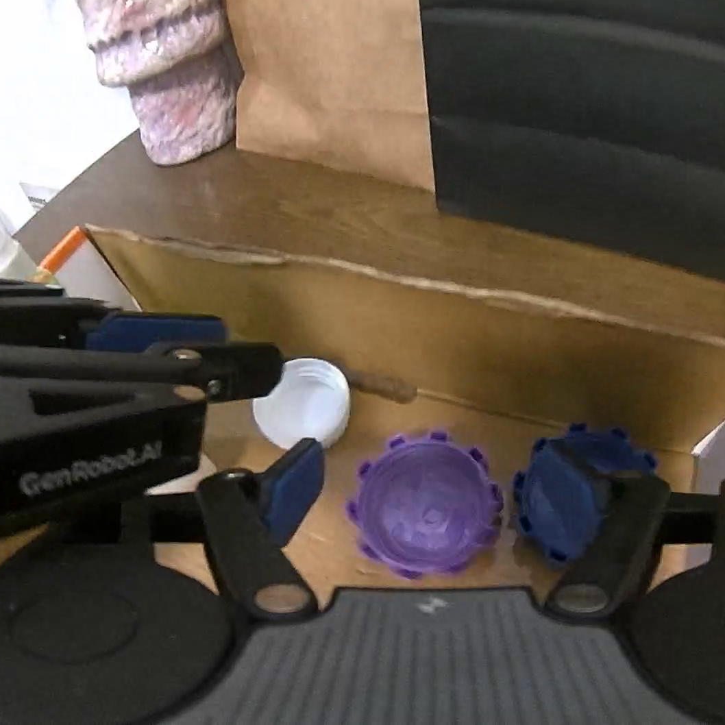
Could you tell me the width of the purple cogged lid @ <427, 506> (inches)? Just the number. 2.1
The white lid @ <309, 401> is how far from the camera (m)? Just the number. 0.207
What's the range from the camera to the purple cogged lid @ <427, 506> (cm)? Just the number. 16.8
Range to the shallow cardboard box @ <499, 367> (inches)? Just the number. 7.6
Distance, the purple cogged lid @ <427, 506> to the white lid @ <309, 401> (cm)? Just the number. 7.0
